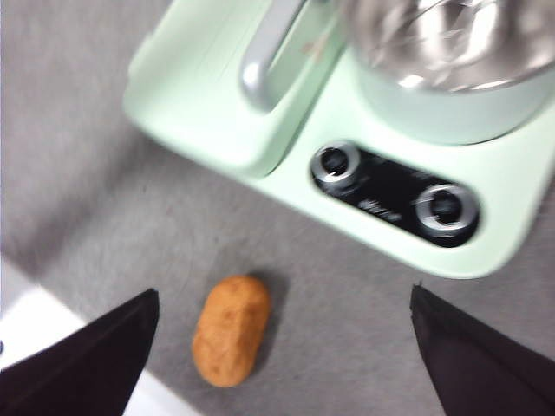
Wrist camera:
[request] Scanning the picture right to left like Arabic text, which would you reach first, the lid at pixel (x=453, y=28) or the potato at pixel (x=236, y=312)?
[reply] the lid
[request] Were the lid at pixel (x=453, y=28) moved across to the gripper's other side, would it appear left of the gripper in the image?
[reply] yes
